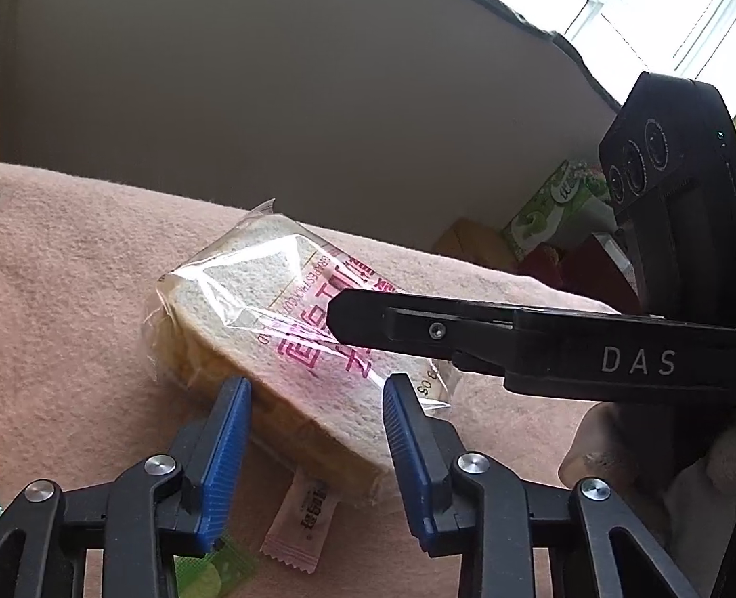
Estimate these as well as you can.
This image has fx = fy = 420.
The camera sees the pink sachet at [305, 519] at a depth of 14.0 cm.
From where the picture was taken, the surface at [2, 262] is about 12.7 cm away.
The surface at [556, 60] has a depth from the camera of 61.7 cm.
Measured in 3D, the distance from the surface at [556, 60] to the pink sachet at [305, 519] is 79.4 cm.
The surface at [487, 131] and the surface at [388, 301] sit about 71.5 cm from each other.
The distance between the lens and the surface at [90, 304] is 14.4 cm.
The surface at [388, 301] appears at a camera distance of 12.9 cm.
